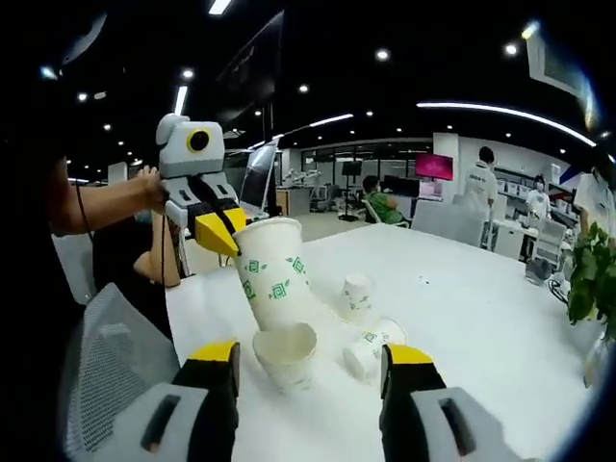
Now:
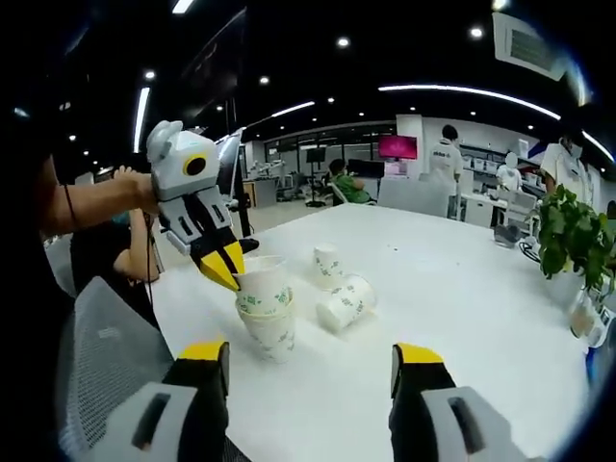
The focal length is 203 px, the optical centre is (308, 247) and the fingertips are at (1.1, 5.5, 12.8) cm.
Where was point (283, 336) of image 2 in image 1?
[301, 370]
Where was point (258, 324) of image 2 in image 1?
[276, 360]
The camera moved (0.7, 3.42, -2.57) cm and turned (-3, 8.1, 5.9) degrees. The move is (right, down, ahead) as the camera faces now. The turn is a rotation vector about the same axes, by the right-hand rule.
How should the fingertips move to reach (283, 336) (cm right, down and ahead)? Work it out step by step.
In image 1: (301, 370)
Lens distortion: too large to triangulate
Depth by eye ≈ 22.8 cm
Right of the camera ≈ -3.1 cm
Down from the camera ≈ 10.8 cm
Offset = (right, down, depth) − fingertips = (-3.1, 10.8, 22.8) − (1.1, 5.5, 12.8) = (-4.2, 5.3, 10.0) cm
Between the fingers? no
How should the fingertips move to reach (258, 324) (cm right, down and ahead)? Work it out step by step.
In image 1: (276, 360)
Lens distortion: too large to triangulate
Depth by eye ≈ 21.2 cm
Right of the camera ≈ -5.7 cm
Down from the camera ≈ 8.7 cm
Offset = (right, down, depth) − fingertips = (-5.7, 8.7, 21.2) − (1.1, 5.5, 12.8) = (-6.8, 3.2, 8.4) cm
Between the fingers? no
